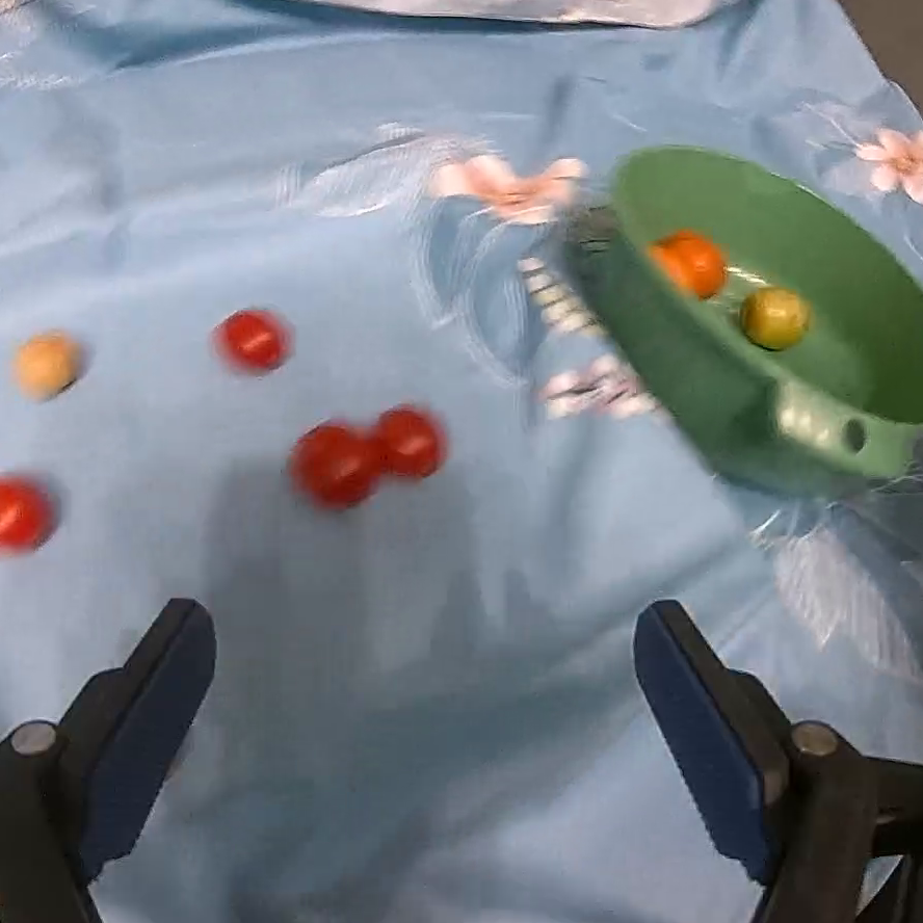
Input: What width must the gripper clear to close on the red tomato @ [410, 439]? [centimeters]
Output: 2.3cm
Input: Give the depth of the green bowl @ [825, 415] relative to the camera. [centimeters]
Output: 19.7cm
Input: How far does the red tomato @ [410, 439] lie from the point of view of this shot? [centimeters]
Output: 23.1cm
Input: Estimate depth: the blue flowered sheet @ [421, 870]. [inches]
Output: 5.8in
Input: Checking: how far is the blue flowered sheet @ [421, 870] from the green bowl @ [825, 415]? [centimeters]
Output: 19.8cm
